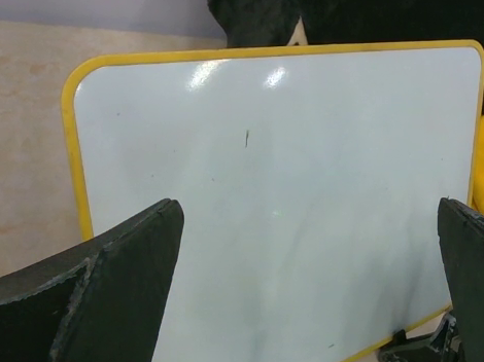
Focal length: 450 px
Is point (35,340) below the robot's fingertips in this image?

Yes.

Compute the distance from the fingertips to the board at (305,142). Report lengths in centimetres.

Approx. 16.6 cm.

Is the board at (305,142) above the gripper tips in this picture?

Yes.

